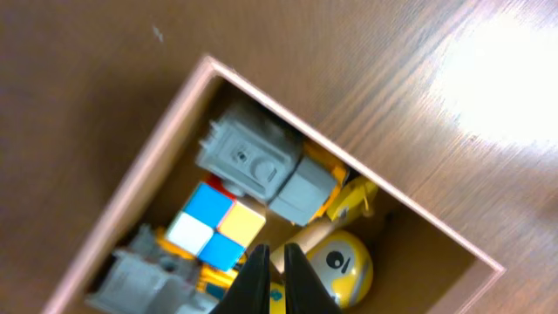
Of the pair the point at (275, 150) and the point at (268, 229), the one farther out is the point at (268, 229).
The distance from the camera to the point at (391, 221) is 25 centimeters.
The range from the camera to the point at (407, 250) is 21 centimeters.
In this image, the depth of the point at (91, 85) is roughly 22 centimeters.
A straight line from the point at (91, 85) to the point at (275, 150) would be 16 centimeters long.
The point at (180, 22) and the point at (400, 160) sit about 21 centimeters from each other.
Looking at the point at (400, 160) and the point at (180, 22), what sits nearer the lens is the point at (180, 22).
